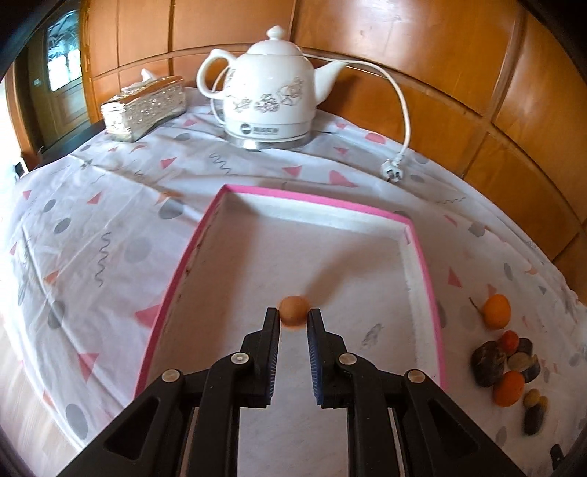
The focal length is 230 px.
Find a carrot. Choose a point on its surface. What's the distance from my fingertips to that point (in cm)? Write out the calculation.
Where the fingertips would meet: pixel (291, 314), depth ≈ 13.1 cm
Carrot: pixel (294, 310), depth ≈ 12.8 cm
Ahead = object depth − fingertip depth = 12.8 − 13.1 = -0.3 cm
Right of the fingertips ≈ 0.2 cm
Down from the fingertips ≈ -0.3 cm
Straight-line distance = √(ahead² + right² + down²) = √((-0.3)² + 0.2² + (-0.3)²) = 0.5 cm
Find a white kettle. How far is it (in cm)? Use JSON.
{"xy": [272, 95], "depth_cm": 24.4}
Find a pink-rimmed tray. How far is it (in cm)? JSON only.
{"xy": [391, 269], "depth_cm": 19.5}
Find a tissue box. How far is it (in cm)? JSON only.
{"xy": [143, 106], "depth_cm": 29.4}
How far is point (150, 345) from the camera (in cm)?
10.6
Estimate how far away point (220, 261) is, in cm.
17.8
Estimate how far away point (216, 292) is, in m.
0.16
